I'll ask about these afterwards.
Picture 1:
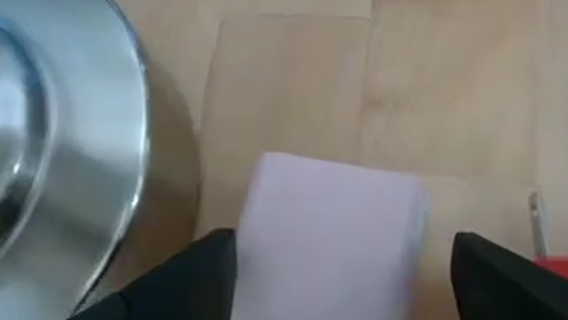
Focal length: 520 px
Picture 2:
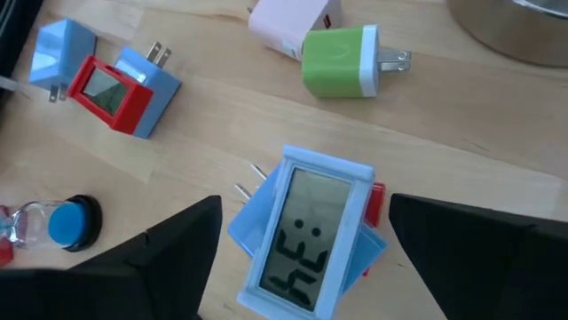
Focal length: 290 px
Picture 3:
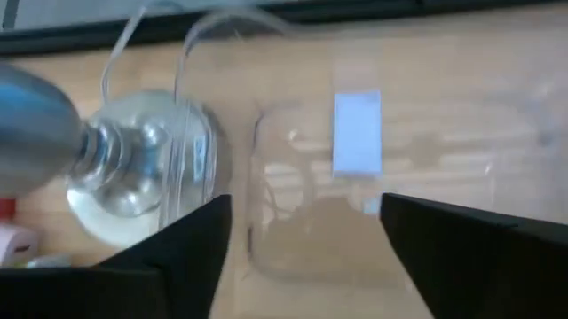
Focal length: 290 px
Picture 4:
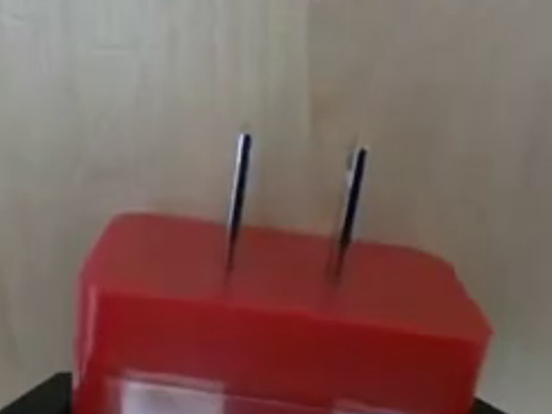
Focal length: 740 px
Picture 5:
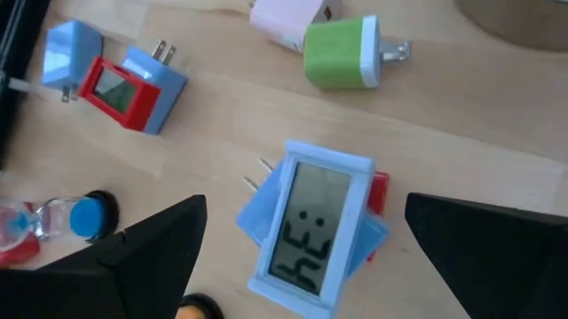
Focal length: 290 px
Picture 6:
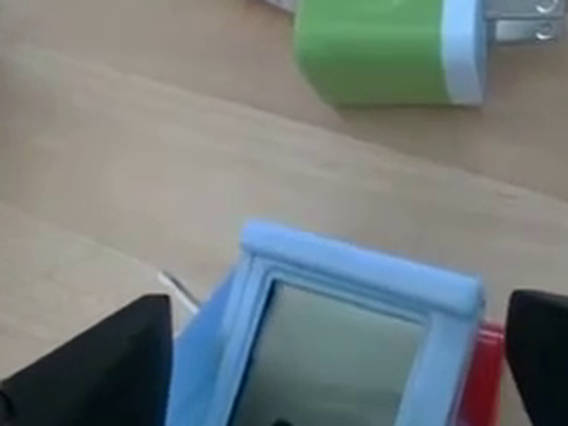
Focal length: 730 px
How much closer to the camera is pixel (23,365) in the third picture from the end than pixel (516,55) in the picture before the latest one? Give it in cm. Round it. 4 cm
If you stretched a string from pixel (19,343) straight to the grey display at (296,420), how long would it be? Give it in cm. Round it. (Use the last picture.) 12 cm
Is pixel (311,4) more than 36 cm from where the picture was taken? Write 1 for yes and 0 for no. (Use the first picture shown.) 0
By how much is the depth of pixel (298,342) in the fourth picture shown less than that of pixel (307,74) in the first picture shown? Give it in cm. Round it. 7 cm
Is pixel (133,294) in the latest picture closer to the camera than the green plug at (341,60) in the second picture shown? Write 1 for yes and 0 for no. 0
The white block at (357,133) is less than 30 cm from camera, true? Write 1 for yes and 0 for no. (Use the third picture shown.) 1
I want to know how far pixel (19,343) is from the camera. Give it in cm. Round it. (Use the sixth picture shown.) 19 cm
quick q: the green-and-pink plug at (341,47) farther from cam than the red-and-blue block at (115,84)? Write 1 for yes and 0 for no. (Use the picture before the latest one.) 0
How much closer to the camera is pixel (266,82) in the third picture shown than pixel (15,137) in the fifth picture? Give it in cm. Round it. 7 cm
